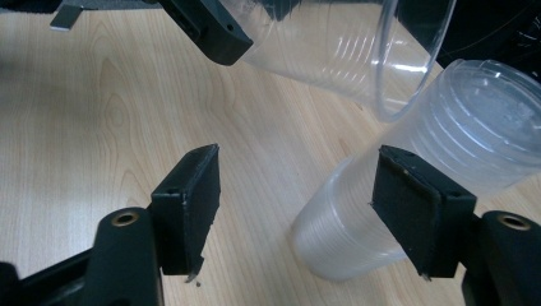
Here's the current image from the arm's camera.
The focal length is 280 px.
In this image, the depth of the point at [508, 196] is roughly 0.323 m.
Taking the point at [171, 181] as the reference, the point at [55, 193] is farther away by 0.153 m.
The distance between the lens and the point at [285, 226] is 0.252 m.
The range from the camera to the point at [160, 194] is 0.070 m.
As the crow flies, the point at [202, 74] to the point at [55, 193] is 0.192 m.
